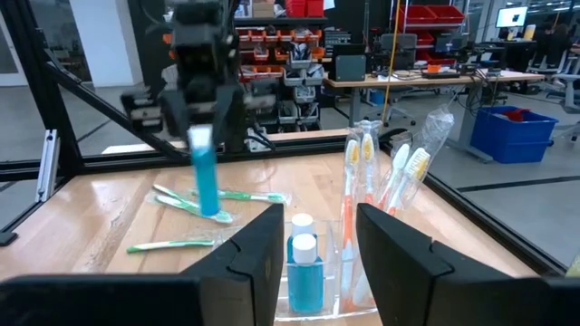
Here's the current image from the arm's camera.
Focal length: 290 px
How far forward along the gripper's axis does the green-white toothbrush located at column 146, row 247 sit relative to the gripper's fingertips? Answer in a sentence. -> The forward offset of the green-white toothbrush located at column 146, row 247 from the gripper's fingertips along the tool axis is 24.9 centimeters.
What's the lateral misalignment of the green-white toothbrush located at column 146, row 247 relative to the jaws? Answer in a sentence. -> Measured sideways from the fingers, the position of the green-white toothbrush located at column 146, row 247 is 21.8 centimeters left.
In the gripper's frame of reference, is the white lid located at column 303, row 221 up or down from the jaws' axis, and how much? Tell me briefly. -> Go 10.7 centimeters down.
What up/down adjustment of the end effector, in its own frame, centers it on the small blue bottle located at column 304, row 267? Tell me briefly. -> It's 13.4 centimeters down.
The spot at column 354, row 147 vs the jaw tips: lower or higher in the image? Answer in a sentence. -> In the image, the spot at column 354, row 147 appears higher than the jaw tips.
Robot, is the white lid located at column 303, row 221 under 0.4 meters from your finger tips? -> yes
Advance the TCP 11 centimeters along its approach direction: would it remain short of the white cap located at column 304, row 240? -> yes
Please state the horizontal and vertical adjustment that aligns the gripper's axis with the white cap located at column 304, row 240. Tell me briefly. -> Move 0.1 centimeters right and 11.2 centimeters down.
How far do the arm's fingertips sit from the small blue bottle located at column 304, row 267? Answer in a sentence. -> The distance from the fingertips to the small blue bottle located at column 304, row 267 is 18.7 centimeters.
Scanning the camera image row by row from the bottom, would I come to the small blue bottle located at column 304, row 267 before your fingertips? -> Yes.
